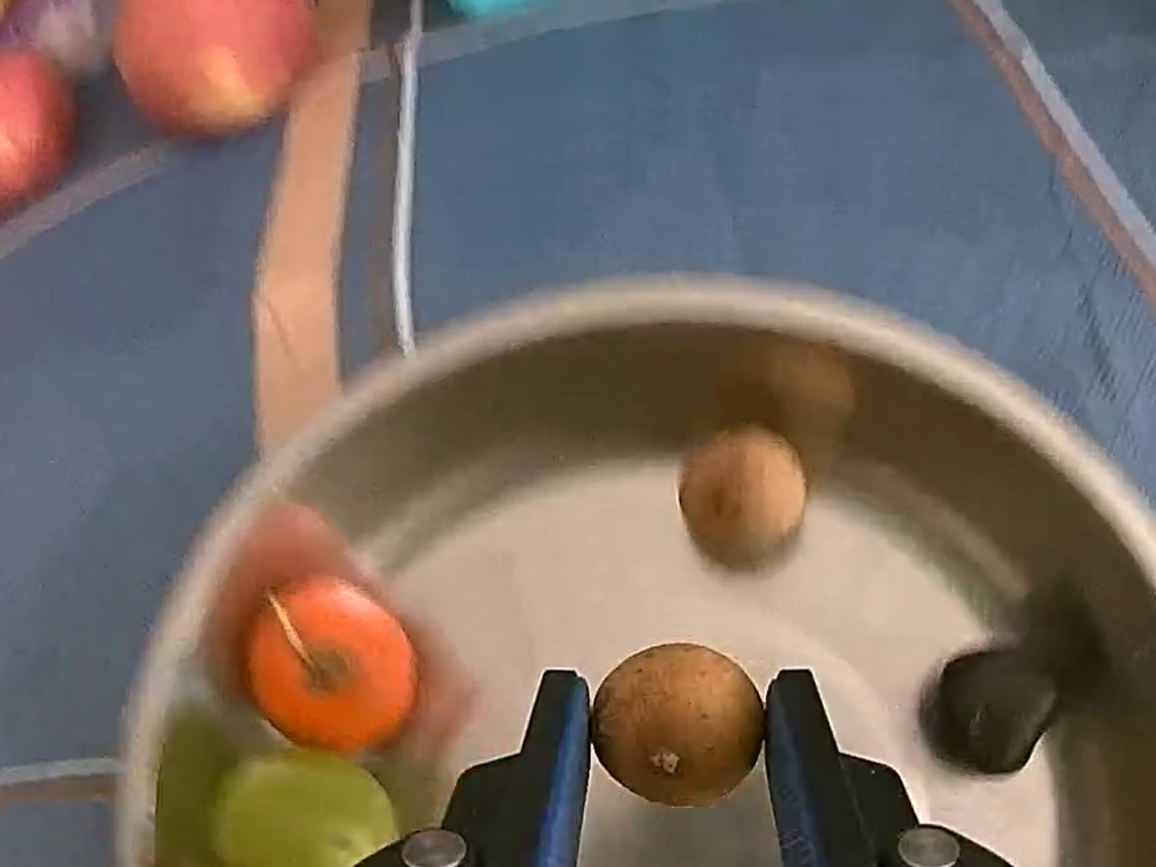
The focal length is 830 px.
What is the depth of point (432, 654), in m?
0.176
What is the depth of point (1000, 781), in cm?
15.2
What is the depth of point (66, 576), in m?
0.194
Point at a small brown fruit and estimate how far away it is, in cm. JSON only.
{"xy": [676, 724], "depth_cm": 11.2}
